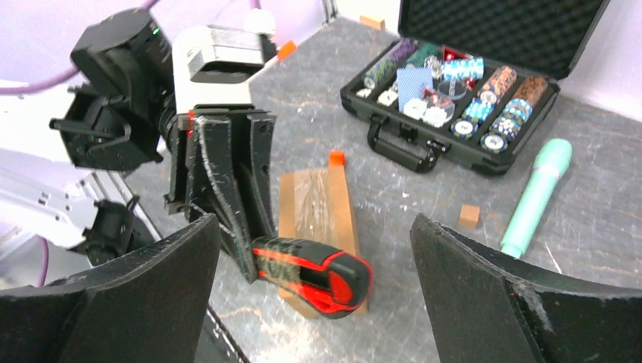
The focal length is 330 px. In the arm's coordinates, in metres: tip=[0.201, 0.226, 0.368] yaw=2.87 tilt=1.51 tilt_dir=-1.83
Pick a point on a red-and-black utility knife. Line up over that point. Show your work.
Red-and-black utility knife: pixel (315, 270)
Spot straight below the gripper: (329, 249)
Offset right in the picture ≈ -0.010 m
Offset up in the picture ≈ -0.009 m
Picture right, in the arm's axes = (cos(yaw), sin(yaw)) = (cos(2.87), sin(2.87)) = (-0.963, 0.268)
Picture up, in the arm's axes = (-sin(yaw), cos(yaw)) = (-0.268, -0.963)
Move = offset right · picture right + offset up · picture up = -0.010 · (-0.963, 0.268) + (-0.009) · (-0.268, -0.963) = (0.012, 0.006) m
Goal = tip + move = (0.201, 0.226) + (0.012, 0.006) = (0.213, 0.232) m
Length of the move = √(0.012² + 0.006²) = 0.013 m
Lined up before the move (within 0.02 m)? 0.013 < 0.02, so yes
